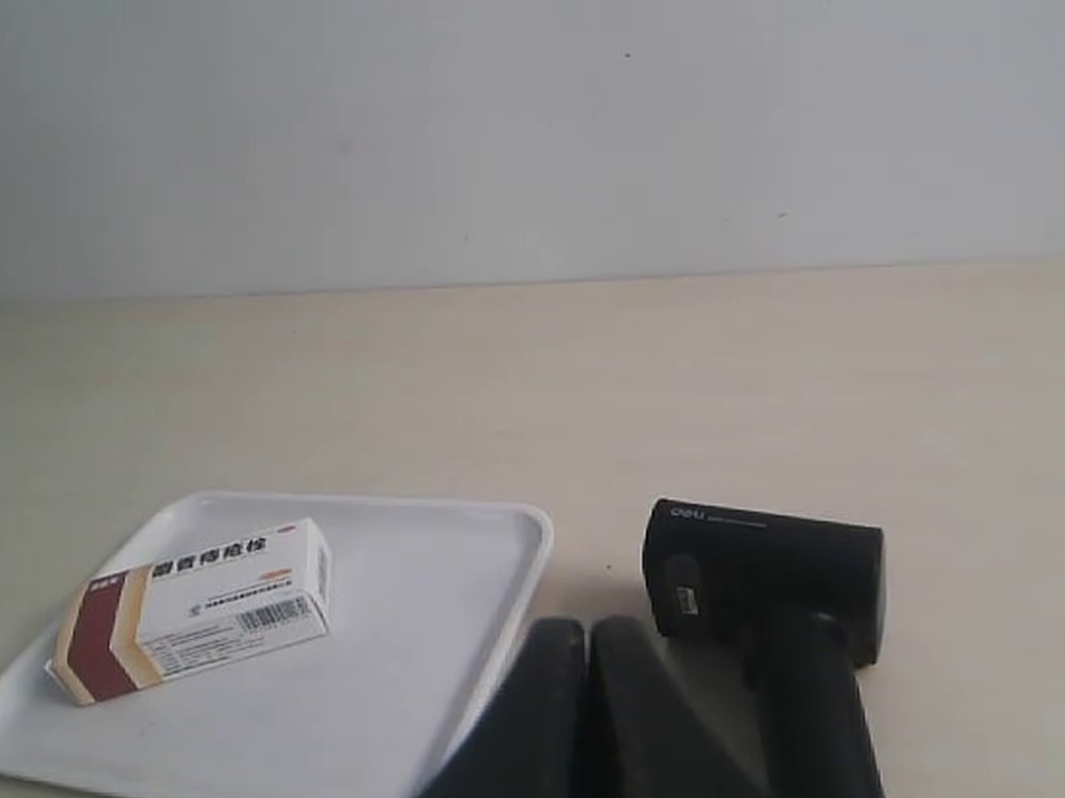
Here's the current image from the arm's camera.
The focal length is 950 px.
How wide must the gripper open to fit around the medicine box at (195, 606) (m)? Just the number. 0.06
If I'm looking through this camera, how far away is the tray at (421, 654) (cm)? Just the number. 43
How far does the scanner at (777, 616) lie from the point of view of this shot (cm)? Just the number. 36
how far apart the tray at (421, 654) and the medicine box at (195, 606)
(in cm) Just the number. 11
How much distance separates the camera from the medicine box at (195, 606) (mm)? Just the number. 444
